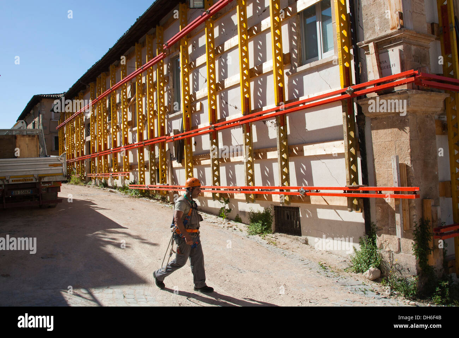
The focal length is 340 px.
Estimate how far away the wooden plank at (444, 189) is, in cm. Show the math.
Edge pixels: (445, 180), (445, 197)
Real size ≈ 31.2 cm
Apparent size = 197 - 180 = 17 px
Distance = focal length × real size / apparent size = 340 × 31.2 / 17 = 624.0 cm
